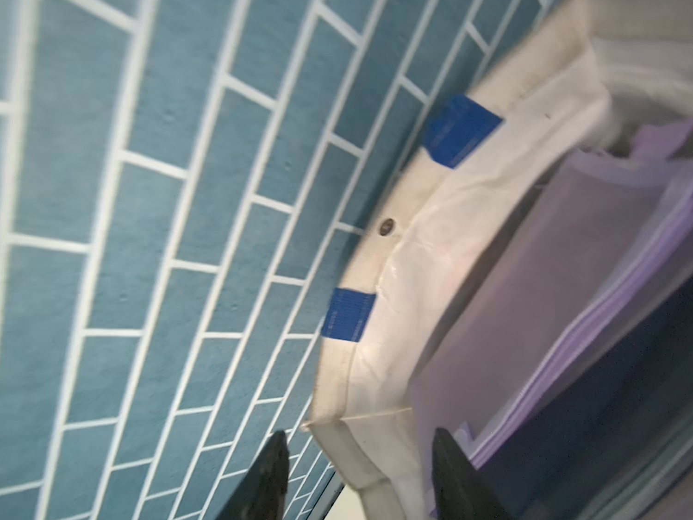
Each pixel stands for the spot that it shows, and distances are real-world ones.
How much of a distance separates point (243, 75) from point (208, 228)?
100mm

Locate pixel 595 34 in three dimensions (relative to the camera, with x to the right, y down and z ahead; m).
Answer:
(0.121, -0.102, 0.150)

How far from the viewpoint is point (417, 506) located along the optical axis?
0.645ft

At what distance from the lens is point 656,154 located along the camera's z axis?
163 mm

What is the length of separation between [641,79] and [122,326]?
35.6 centimetres

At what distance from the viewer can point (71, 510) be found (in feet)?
0.967

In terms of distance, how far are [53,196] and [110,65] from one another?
0.075 m

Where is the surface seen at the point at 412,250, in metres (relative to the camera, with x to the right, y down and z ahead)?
(0.053, -0.007, 0.250)

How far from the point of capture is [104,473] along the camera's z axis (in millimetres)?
293

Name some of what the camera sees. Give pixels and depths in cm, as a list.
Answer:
- pencil pouch (529, 289): 20.4 cm

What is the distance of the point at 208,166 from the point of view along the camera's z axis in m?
0.211

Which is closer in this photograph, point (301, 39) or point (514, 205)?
point (301, 39)

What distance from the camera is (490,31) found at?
10.78 inches

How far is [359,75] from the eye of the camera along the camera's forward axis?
23.3 cm

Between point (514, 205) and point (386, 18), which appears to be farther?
point (514, 205)

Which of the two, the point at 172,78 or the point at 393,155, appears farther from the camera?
the point at 393,155

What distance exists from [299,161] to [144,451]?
29.9 centimetres

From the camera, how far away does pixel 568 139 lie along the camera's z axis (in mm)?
206
